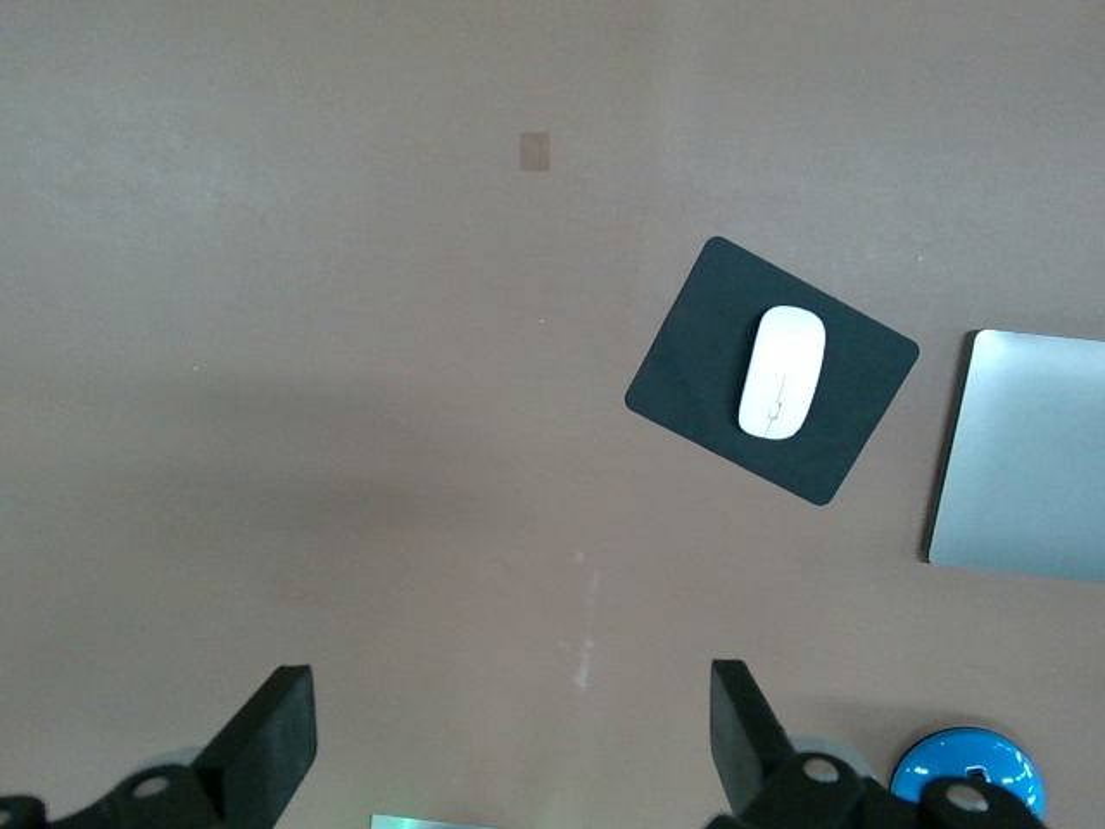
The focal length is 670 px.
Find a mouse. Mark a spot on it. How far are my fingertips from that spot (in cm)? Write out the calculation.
Where the fingertips would meet: pixel (515, 675), depth ≈ 16.4 cm
Mouse: pixel (788, 349), depth ≈ 56.0 cm
Forward = object depth - fingertip depth = 56.0 - 16.4 = 39.6 cm
Right of the fingertips ≈ 20.3 cm
Down from the fingertips ≈ -12.3 cm
Total distance = sqrt(forward^2 + right^2 + down^2) = sqrt(39.6^2 + 20.3^2 + (-12.3)^2) = 46.2 cm
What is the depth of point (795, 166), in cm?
55.0
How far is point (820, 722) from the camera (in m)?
0.638
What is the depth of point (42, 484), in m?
0.612
